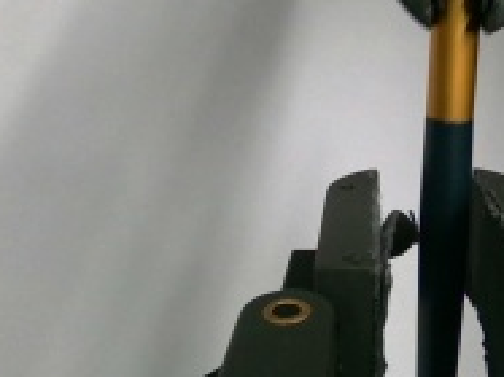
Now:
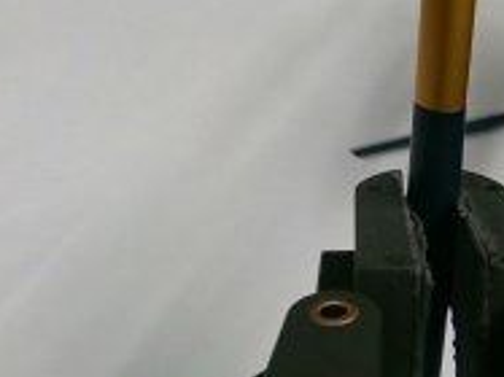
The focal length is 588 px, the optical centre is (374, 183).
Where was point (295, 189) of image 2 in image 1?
[38, 42]
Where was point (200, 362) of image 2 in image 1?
out of view
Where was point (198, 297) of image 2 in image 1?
out of view
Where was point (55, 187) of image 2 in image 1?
out of view
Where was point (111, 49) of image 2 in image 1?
out of view
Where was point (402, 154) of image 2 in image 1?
out of view
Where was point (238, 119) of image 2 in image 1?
out of view
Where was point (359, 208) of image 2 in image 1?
on the gripper
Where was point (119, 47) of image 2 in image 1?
out of view
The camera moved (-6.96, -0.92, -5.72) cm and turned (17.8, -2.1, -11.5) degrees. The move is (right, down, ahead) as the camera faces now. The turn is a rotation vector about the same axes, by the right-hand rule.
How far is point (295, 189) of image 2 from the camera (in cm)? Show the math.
In image 1: (38, 42)
Lens distortion: small
With the camera's turn undone = (38, 42) rotated by (-17.8, 2.1, 11.5) degrees = (94, 169)
Disparity in x = 94 - 295 = -201 px
Pixels from centre = 94 - 374 = -280 px
Depth = (focal length * move right - pixels from centre * move ahead) / disparity = (588 * (-6.96) - (-280) * (-5.72)) / (-201) = (-4092.48 - 1601.6) / (-201) = -5694.08 / (-201) = 28.3 cm
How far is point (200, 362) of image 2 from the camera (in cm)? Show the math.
In image 1: out of view, so can't triangulate
Depth by eye: about 21.5 cm
